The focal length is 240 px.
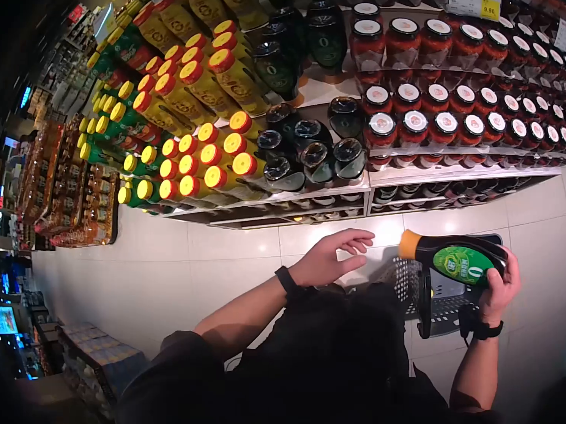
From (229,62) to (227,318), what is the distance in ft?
1.59

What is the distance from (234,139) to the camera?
1.752 feet

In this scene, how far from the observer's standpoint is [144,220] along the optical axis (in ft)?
7.01

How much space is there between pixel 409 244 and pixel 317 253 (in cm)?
16.7

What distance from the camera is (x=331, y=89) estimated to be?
543 millimetres

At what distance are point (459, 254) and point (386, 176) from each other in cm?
37.2

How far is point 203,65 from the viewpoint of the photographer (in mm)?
457

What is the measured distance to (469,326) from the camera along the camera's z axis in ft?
1.01

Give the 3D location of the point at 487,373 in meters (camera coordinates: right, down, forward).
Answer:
(0.350, 0.305, 0.225)

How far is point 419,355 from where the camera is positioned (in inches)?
46.40

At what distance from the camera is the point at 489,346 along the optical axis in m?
0.24

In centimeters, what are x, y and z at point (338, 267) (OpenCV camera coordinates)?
(8.9, 9.2, 37.3)

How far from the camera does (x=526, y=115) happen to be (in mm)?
324

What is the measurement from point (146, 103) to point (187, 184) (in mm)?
253

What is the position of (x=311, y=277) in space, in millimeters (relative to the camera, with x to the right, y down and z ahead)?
(45, 109, 382)

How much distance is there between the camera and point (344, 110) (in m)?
0.48

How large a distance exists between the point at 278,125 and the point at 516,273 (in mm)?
604

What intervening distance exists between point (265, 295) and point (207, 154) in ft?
1.21
